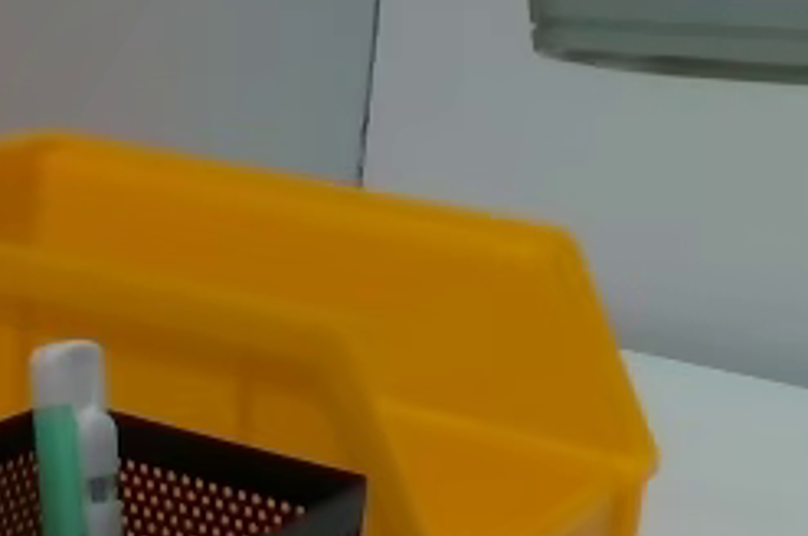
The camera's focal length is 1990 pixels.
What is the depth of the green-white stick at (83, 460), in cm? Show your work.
True size ≈ 1.4 cm
Opposite edges: (36, 464), (114, 459)
Size in pixels = √((114 - 36)² + (464 - 459)²) = 78 px
Depth = focal length × true size / size in pixels = 1990 × 1.4 / 78 = 35.7 cm
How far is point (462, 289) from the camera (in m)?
0.566
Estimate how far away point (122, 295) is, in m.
0.456
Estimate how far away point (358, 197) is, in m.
0.584
